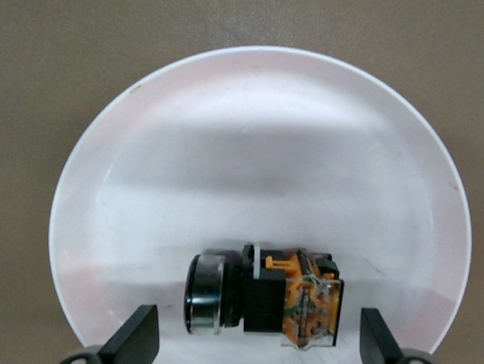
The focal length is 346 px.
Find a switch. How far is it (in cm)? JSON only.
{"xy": [265, 294], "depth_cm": 14.5}
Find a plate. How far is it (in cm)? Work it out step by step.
Location: (265, 154)
Endpoints: (49, 225), (469, 225)
Apparent size = 469 - 49 = 420 px
Actual size ≈ 17.8 cm
Distance from the camera = focal length × actual size / apparent size = 346 × 17.8 / 420 = 14.7 cm
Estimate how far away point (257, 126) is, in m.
0.153
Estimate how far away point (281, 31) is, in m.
0.146
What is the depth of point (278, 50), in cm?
12.8
